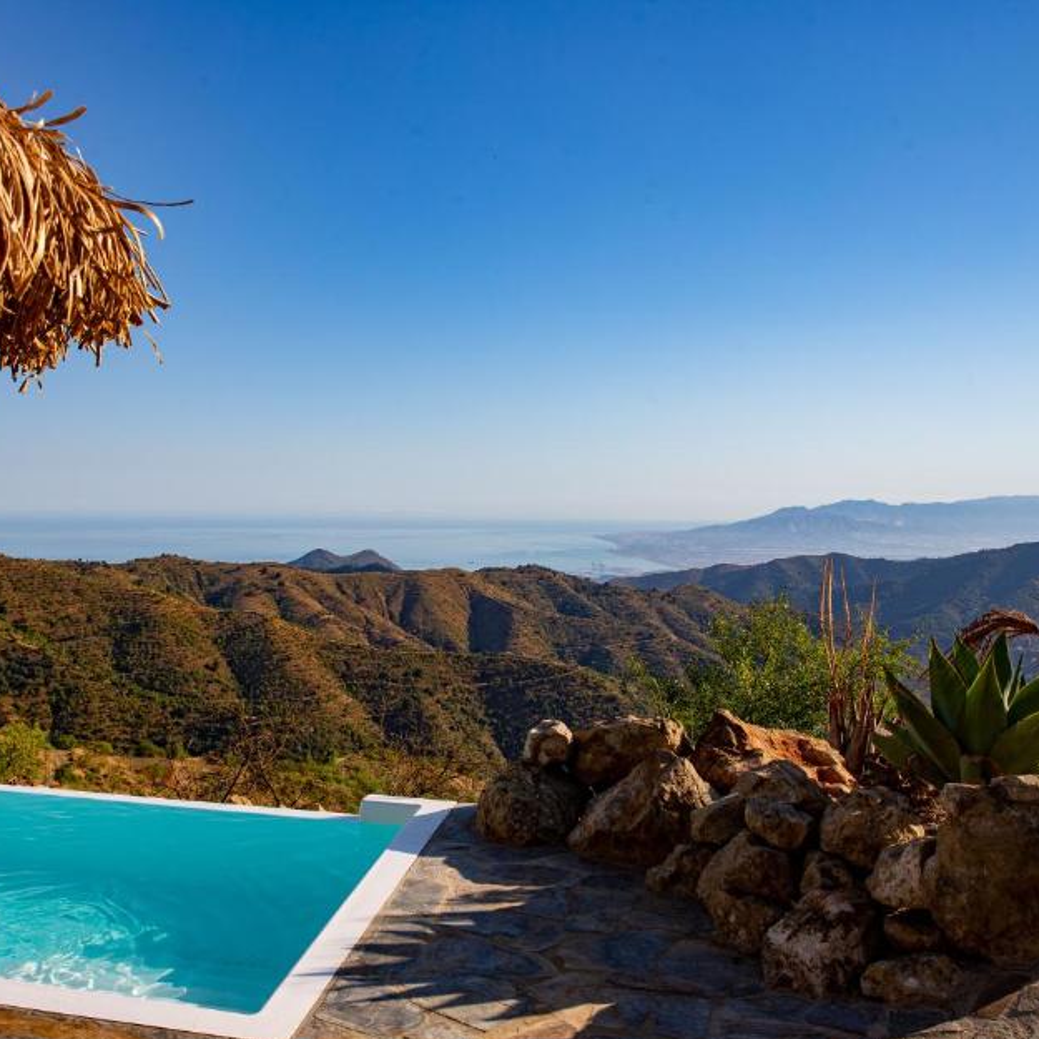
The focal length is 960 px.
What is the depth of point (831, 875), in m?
4.04
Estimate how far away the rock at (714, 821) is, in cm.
463.3
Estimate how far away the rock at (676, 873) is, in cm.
462.9
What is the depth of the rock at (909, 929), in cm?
360.0
